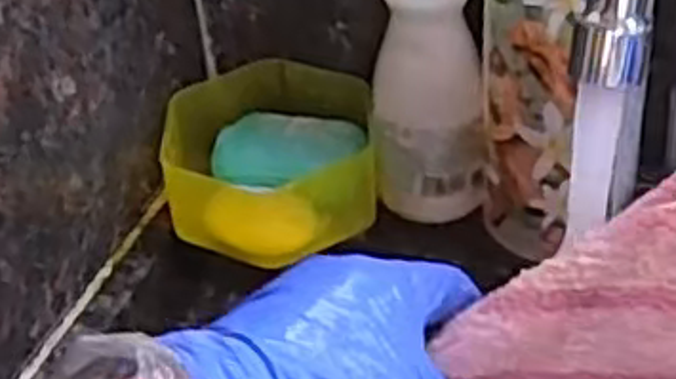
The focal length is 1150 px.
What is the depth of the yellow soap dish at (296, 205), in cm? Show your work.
Opposite edges: (158, 162), (375, 162)
Physical size ≈ 11.9 cm
Size in the image = 375 - 158 = 217 px
Distance from the camera = focal length * physical size / size in the image = 1150 * 11.9 / 217 = 63.1 cm
